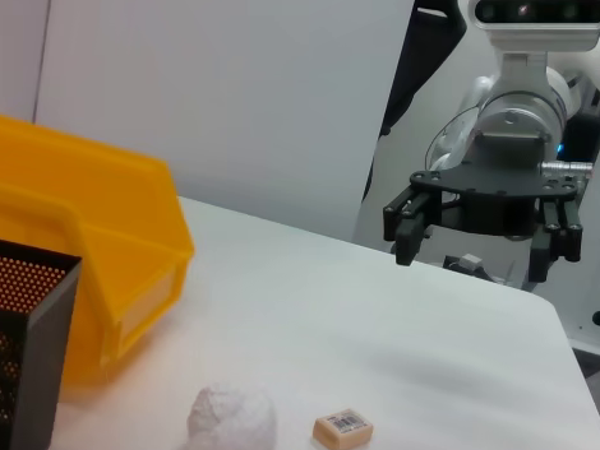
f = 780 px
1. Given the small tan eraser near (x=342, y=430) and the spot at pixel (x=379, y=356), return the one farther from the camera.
the spot at pixel (x=379, y=356)
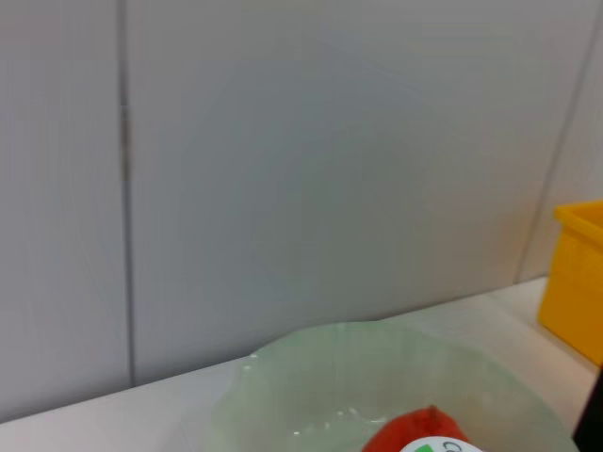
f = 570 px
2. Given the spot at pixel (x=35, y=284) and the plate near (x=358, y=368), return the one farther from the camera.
the plate near (x=358, y=368)
